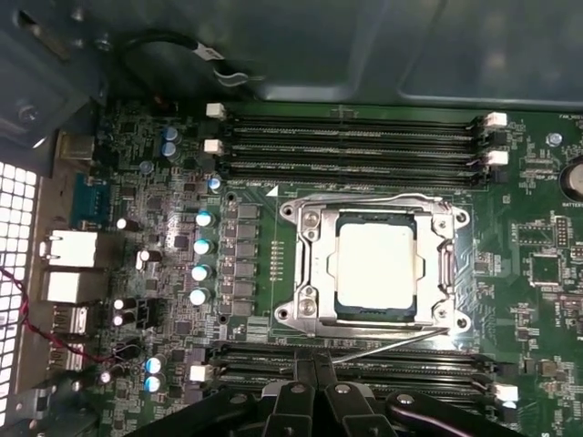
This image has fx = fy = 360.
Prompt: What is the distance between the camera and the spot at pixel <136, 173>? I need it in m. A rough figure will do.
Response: 0.20m

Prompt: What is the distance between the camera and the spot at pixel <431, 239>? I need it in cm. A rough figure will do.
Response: 19cm

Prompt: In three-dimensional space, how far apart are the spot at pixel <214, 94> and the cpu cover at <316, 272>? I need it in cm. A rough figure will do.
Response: 11cm

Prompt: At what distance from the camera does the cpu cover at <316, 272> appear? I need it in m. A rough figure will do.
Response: 0.19m

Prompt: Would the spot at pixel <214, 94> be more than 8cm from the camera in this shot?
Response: yes

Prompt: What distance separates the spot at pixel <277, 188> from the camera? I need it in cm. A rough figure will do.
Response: 20cm

